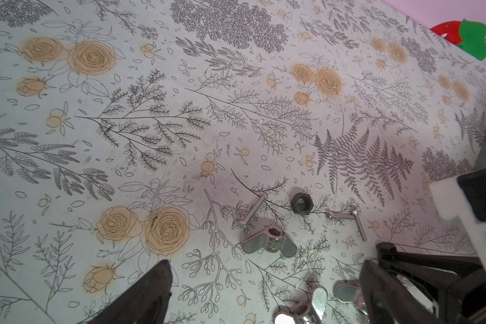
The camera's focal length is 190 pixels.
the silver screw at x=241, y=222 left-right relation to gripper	left
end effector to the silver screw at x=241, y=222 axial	78mm
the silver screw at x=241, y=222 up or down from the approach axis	down
